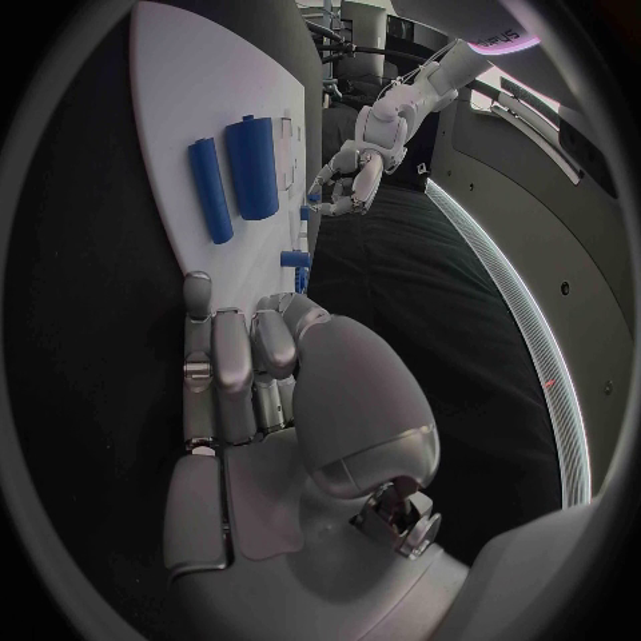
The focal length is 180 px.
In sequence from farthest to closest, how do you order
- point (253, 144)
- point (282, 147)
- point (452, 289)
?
point (452, 289), point (282, 147), point (253, 144)

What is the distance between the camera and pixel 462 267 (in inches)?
47.88

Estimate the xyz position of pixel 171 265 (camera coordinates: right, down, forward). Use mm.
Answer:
(-83, -25, 81)

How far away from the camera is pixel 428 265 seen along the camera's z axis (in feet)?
3.980

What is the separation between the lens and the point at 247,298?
0.507 ft

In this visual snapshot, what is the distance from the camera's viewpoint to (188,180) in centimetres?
7.5

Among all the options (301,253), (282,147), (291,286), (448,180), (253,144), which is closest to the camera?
(253,144)

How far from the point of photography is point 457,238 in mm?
1458

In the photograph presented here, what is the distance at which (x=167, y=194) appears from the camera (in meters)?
0.065

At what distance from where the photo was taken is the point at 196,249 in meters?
0.093

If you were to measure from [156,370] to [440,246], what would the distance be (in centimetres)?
187.3

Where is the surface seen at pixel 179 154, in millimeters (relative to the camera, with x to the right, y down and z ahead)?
(-75, -73, 65)

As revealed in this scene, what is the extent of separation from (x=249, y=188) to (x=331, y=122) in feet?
4.774

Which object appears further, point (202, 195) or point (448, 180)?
point (448, 180)

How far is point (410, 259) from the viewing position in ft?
4.039

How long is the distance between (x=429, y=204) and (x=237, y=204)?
2.545 m

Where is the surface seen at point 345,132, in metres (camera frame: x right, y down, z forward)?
(0.230, -1.162, 1.085)

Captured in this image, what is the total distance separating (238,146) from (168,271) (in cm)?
8.9

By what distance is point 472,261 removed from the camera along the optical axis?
1268mm

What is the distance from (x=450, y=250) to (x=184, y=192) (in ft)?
6.224

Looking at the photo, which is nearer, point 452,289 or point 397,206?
point 452,289

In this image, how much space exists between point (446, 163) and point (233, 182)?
282.7cm

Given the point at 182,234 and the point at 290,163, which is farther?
the point at 290,163
